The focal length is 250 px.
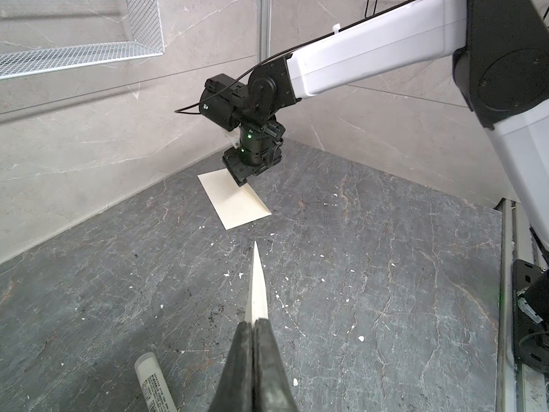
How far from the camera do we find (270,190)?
62.5 cm

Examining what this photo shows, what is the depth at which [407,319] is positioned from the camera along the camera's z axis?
39.9 cm

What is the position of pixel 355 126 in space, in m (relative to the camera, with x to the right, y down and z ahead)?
(0.241, -0.227, 0.765)

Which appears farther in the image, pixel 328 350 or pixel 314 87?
pixel 328 350

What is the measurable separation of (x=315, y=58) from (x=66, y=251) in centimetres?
53.4

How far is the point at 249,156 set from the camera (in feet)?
1.44

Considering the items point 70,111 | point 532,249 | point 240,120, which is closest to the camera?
point 240,120

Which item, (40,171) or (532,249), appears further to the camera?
(532,249)

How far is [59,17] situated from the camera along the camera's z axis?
38.1 cm

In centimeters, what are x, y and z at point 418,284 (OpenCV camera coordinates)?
(23.9, 12.2, 44.5)

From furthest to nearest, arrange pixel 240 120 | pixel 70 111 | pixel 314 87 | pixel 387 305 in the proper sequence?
pixel 70 111, pixel 387 305, pixel 240 120, pixel 314 87

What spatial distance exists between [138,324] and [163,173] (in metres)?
0.41

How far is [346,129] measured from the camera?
0.79 metres

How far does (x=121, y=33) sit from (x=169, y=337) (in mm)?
539

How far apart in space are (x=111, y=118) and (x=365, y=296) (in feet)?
1.97

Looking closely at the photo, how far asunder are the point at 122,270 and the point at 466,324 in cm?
55.6

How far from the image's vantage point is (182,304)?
38.6 centimetres

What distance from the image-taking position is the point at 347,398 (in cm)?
31.8

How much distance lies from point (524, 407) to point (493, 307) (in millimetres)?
130

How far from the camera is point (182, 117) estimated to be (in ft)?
2.14

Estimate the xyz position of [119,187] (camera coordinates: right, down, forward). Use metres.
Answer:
(-0.382, -0.042, 0.574)

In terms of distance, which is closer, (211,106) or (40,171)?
(211,106)

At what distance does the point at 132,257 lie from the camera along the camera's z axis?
0.45 meters
